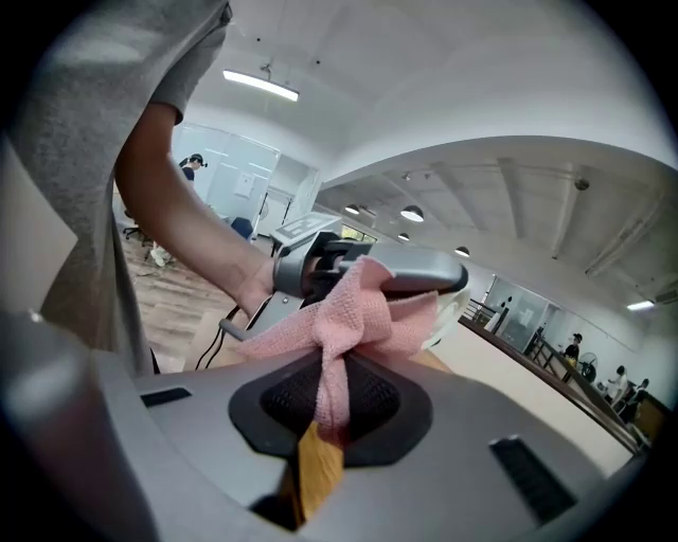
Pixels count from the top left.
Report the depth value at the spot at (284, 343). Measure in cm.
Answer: 10.1 cm
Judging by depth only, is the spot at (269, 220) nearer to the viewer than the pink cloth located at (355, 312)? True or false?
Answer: false
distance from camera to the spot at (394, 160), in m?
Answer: 1.522 m
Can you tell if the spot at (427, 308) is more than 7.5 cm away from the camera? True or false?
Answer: true
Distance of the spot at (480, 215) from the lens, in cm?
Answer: 361.9 cm
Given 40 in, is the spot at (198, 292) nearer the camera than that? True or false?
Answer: false
